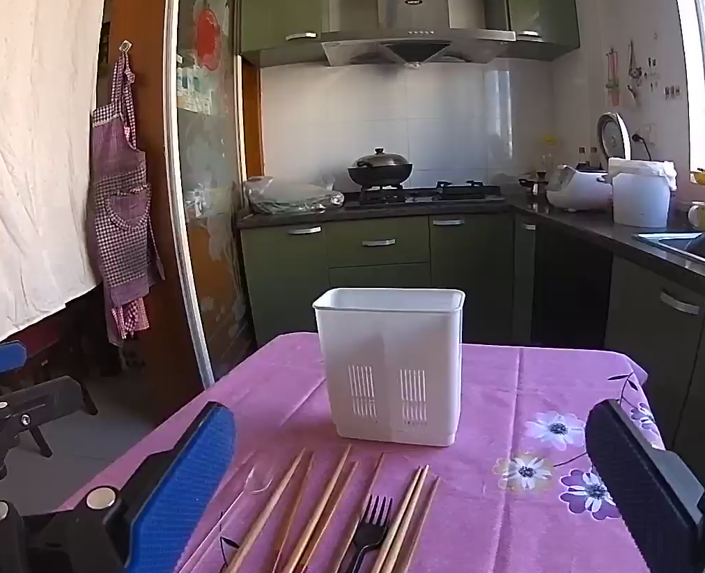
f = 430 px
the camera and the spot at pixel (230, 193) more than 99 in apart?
no
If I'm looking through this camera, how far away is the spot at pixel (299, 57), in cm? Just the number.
206.7
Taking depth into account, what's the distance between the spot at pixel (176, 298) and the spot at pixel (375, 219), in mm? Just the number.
921
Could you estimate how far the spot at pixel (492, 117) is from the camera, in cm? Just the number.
224.0
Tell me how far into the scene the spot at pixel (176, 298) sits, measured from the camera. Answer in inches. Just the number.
56.6
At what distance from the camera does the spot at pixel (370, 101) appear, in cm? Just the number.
224.4
